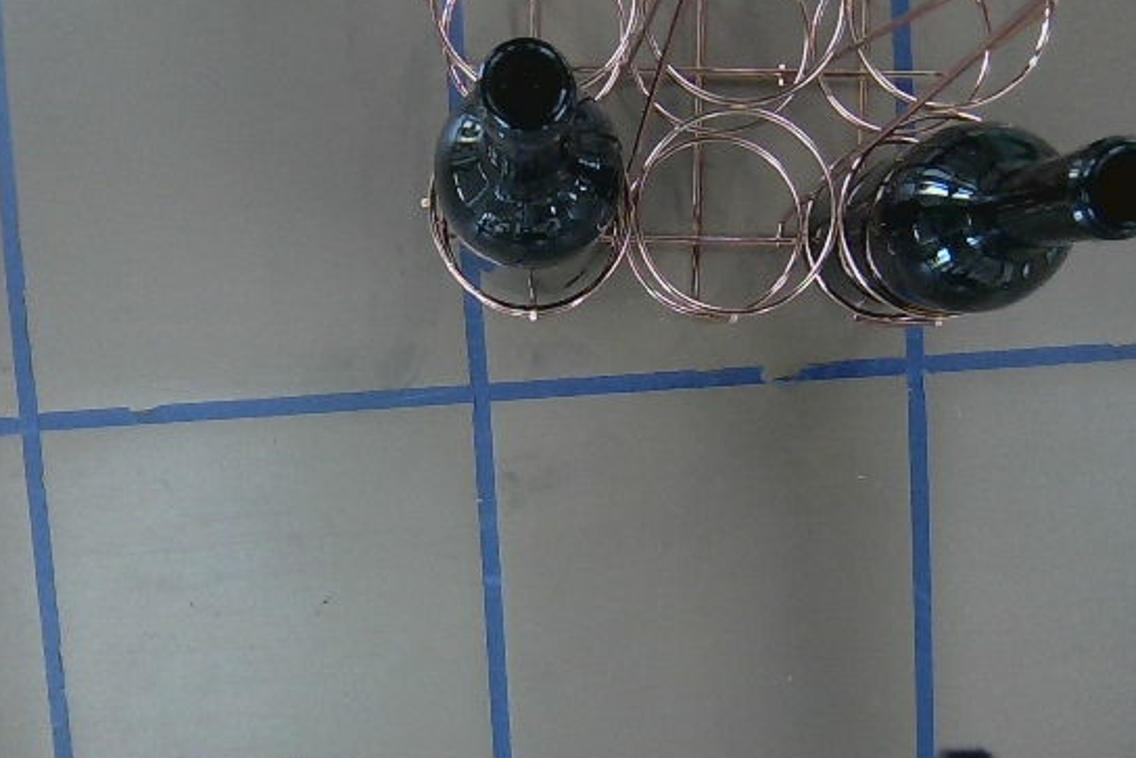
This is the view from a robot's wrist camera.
The real-world distance between the bottle at [527, 182] and the round lip at [527, 86] is approximately 64 millimetres.
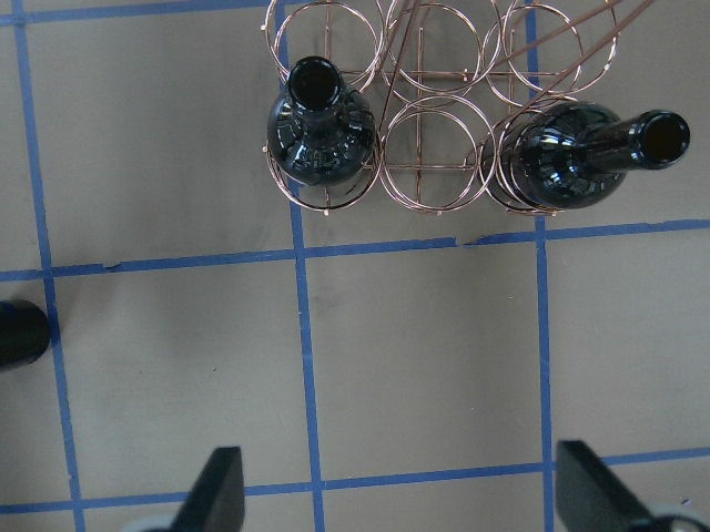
The real-world distance between the bottle at [322, 121] and the round lip at [318, 65] is approximately 31 millimetres.
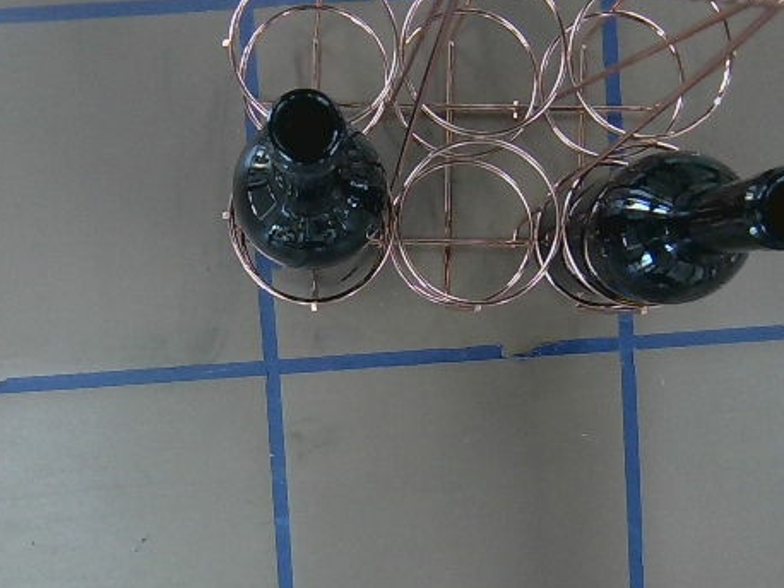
The real-world distance between the round lip at [312, 105] and the bottle at [308, 194] is approximately 57 millimetres.
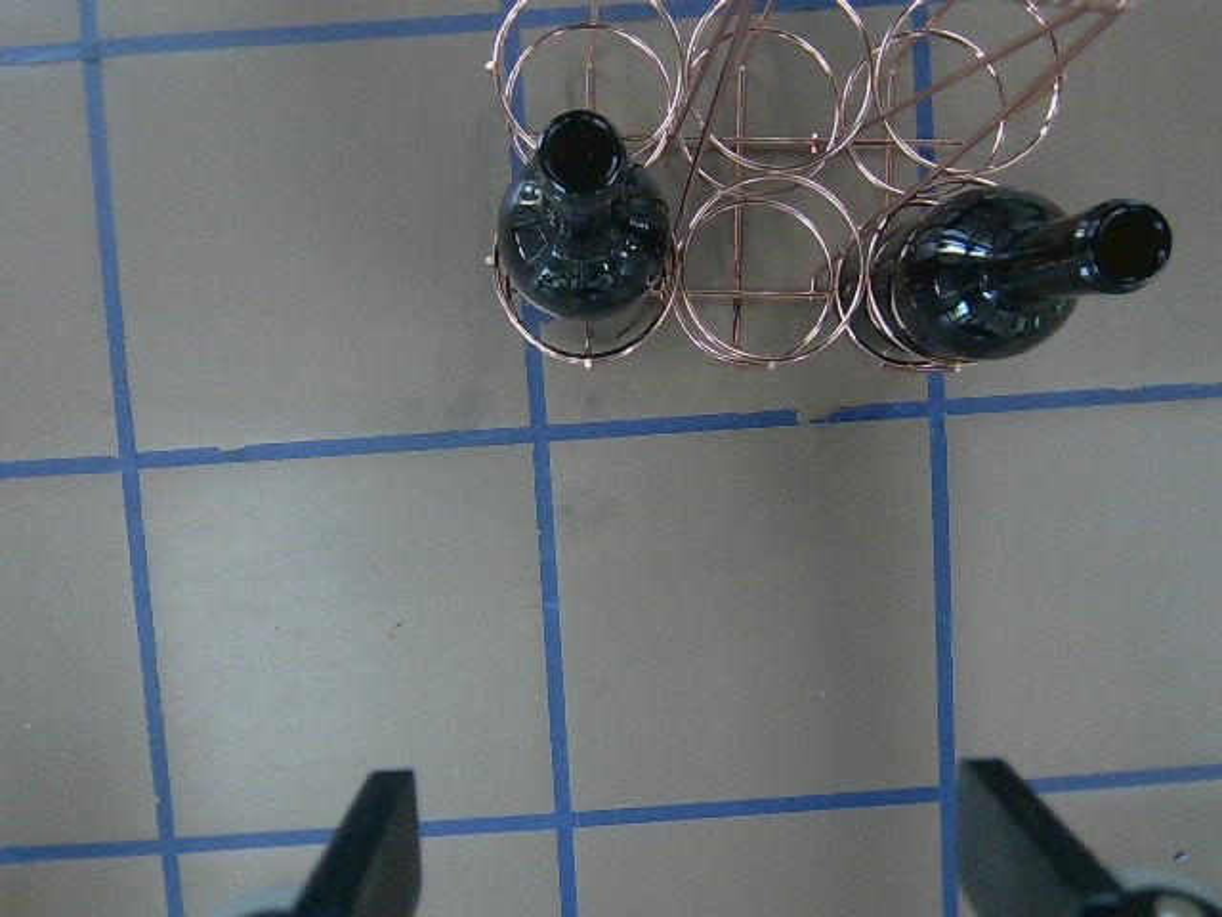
The real-world distance between the round lip at [569, 123] and the bottle at [583, 228] is approximately 51 millimetres.
